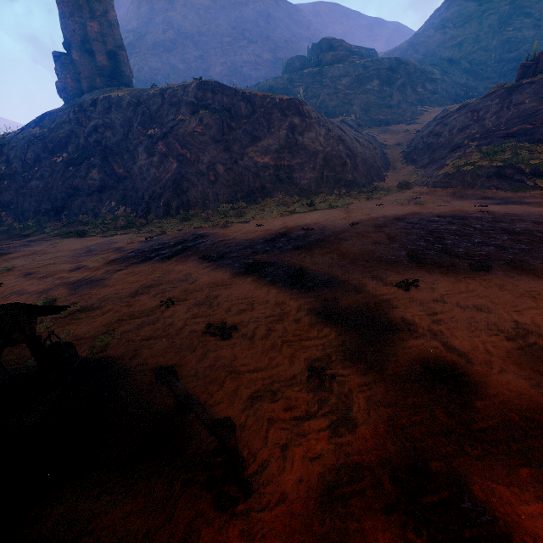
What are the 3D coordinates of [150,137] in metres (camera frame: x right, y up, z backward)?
(-12.83, 14.18, -28.81)

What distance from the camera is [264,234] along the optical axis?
15.1 meters

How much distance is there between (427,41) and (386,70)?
2743cm

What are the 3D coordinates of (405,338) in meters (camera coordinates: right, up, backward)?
(2.83, -1.43, -5.74)

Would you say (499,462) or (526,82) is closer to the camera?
(499,462)

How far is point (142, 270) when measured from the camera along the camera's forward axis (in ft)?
38.6

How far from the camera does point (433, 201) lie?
59.6 feet

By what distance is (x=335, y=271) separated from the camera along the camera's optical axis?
938 centimetres

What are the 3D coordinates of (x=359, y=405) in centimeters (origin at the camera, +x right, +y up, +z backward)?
(141, -215, -437)

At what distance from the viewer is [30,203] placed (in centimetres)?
2775

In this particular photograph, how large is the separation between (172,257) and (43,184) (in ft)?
86.7

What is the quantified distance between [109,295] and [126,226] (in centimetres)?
1459

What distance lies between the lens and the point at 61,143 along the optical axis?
32344mm

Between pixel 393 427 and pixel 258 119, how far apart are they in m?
29.5

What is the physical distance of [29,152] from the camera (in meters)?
31.2

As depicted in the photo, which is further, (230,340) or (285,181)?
(285,181)

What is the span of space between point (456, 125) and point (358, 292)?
96.1 feet

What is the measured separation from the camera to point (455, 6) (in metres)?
65.1

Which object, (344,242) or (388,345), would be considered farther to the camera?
(344,242)

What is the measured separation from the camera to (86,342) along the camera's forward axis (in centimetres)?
698

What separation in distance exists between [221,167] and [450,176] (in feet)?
61.4

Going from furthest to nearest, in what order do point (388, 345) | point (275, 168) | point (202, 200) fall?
1. point (275, 168)
2. point (202, 200)
3. point (388, 345)

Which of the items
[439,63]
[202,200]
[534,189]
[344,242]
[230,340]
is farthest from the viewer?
[439,63]
